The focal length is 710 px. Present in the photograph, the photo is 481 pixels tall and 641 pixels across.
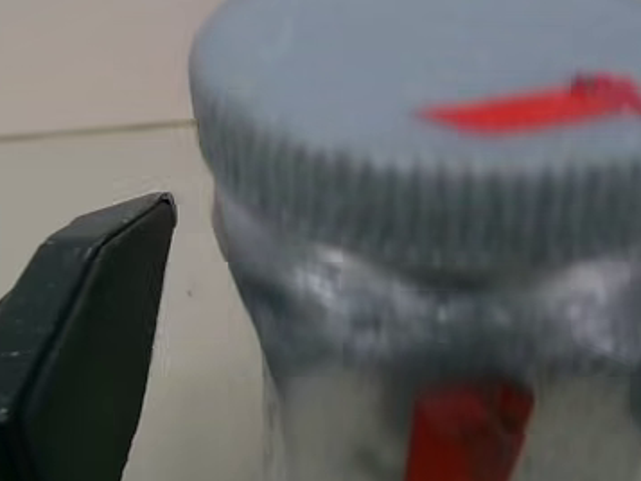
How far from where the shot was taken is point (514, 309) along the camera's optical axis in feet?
0.201

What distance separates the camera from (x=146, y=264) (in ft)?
0.291

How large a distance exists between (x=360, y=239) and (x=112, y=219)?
1.53 inches

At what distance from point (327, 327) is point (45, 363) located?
0.083 ft

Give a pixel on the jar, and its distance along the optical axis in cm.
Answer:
[460,282], 6.0 cm

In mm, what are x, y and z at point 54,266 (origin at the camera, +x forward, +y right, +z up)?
(73, -27, -3)

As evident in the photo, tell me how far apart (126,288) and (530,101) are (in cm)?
4.8

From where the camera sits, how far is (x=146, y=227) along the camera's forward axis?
8.9 cm

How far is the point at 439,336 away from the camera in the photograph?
0.201ft

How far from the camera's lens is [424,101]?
5.9 centimetres

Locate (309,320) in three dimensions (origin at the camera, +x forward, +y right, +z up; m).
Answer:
(0.061, -0.001, -0.007)

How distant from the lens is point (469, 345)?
0.200 ft

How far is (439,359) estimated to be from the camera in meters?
0.062

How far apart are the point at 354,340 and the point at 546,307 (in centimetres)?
1.7

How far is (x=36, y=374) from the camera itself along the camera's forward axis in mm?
63
